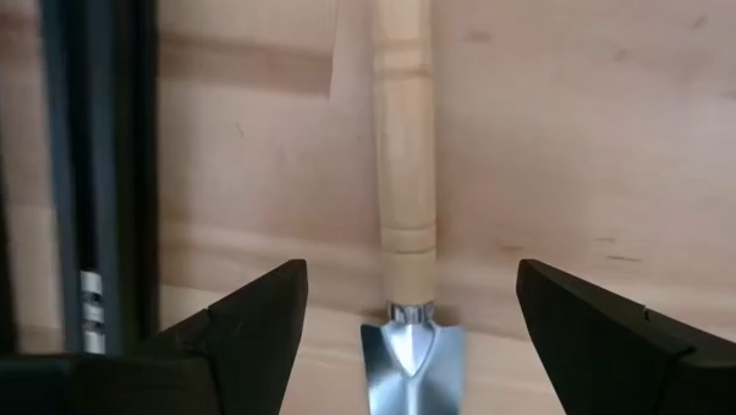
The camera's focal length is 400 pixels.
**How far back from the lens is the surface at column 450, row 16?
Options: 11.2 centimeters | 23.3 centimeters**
11.2 centimeters

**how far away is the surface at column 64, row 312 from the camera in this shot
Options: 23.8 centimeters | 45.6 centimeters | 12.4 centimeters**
12.4 centimeters

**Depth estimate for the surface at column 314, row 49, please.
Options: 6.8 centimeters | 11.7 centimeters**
11.7 centimeters

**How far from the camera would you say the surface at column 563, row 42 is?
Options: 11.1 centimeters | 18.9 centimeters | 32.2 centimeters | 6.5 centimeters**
11.1 centimeters

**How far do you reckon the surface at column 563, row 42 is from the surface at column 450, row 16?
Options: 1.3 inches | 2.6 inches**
1.3 inches

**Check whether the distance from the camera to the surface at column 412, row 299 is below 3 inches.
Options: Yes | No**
No

